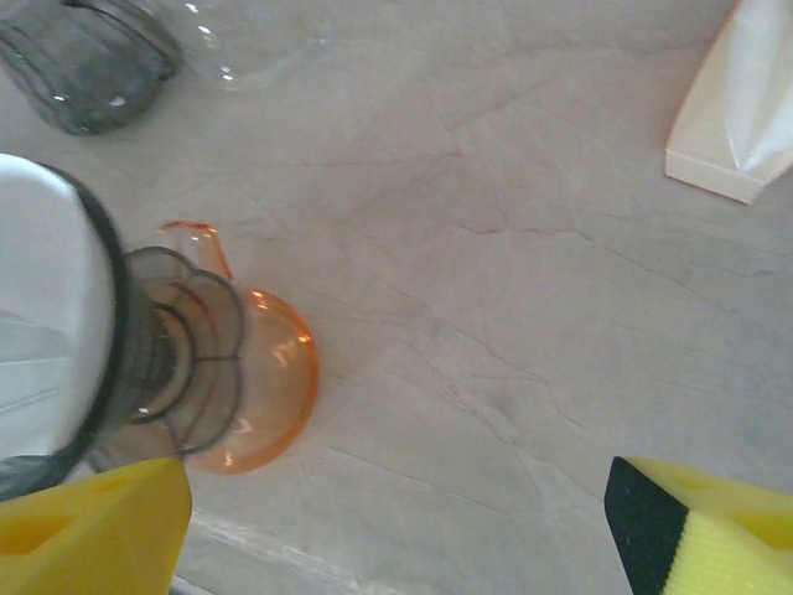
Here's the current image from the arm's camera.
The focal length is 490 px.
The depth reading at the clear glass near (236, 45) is 346 millimetres.
